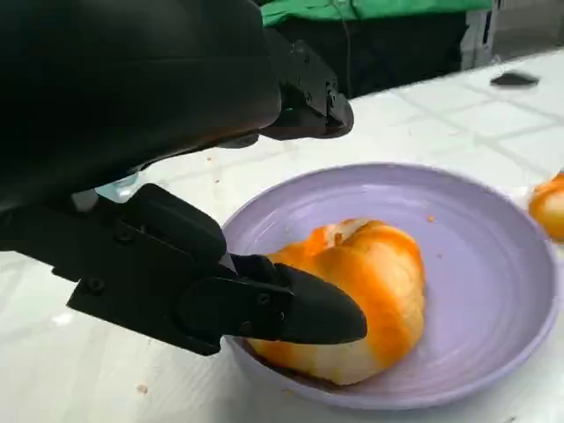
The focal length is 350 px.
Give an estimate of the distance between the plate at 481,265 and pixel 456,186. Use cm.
6.8
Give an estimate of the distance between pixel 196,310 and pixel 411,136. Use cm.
36.9
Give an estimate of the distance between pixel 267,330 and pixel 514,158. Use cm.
32.5
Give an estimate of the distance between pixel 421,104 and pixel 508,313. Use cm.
36.4
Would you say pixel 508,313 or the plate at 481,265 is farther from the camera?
plate at 481,265
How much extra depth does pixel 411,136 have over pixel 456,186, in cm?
14.4
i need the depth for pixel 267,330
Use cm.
10.3
